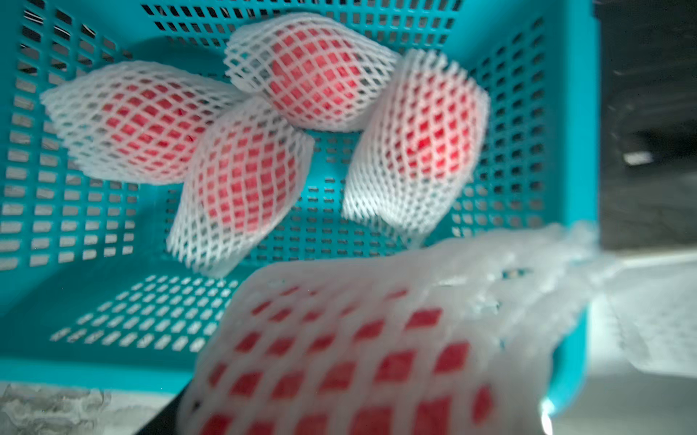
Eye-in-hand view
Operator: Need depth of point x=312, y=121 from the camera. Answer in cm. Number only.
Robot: 19.1
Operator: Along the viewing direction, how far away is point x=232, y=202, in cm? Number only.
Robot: 16.9
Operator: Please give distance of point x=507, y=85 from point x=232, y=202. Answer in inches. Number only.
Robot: 8.0
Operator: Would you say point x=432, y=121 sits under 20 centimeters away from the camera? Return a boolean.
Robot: True
